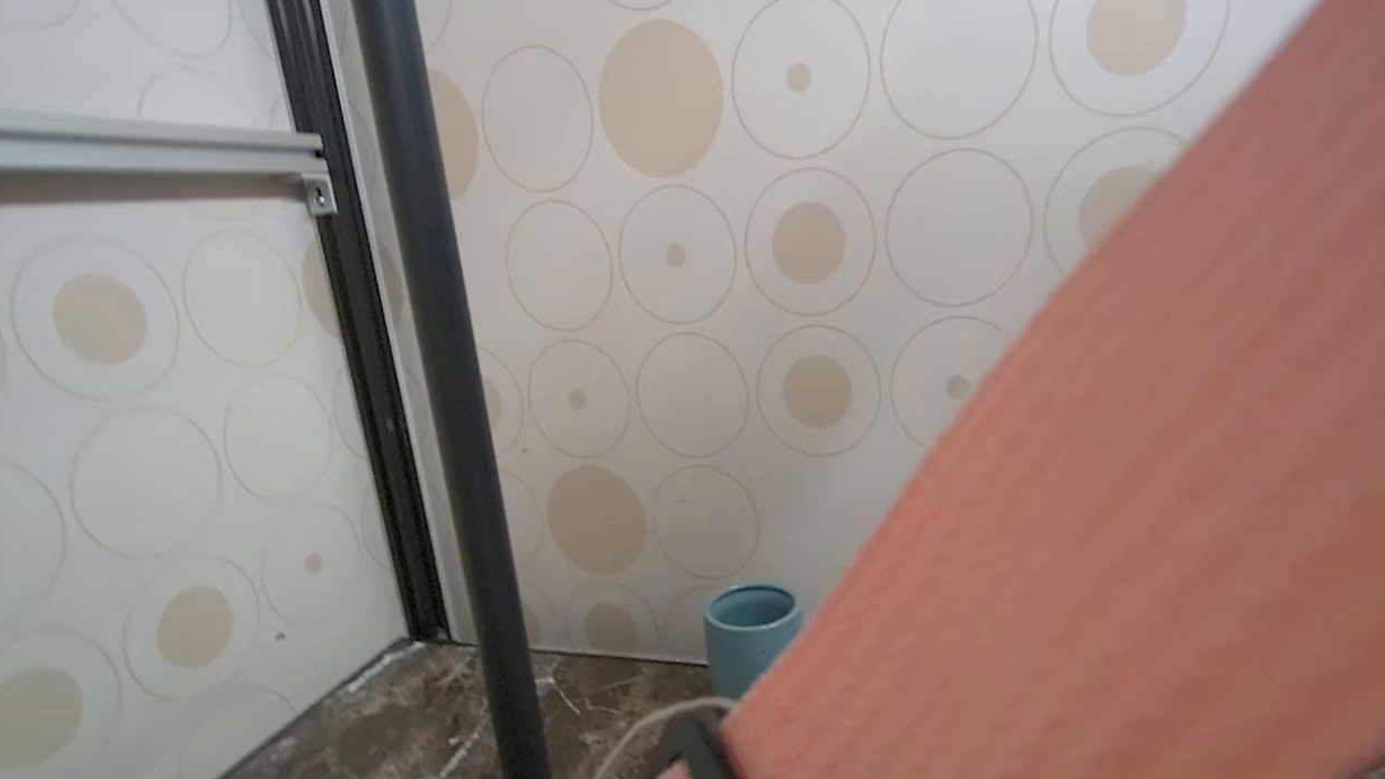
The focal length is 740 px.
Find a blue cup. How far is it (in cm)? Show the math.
Pixel: (753, 631)
Edges: (709, 668), (781, 587)
Size in pixels = √((781 − 709)² + (668 − 587)²) = 108 px
Actual size ≈ 8.2 cm
Distance = focal length × actual size / size in pixels = 740 × 8.2 / 108 = 56.2 cm
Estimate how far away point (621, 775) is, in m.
0.522
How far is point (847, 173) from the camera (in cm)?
56.4
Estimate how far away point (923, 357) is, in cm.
58.8
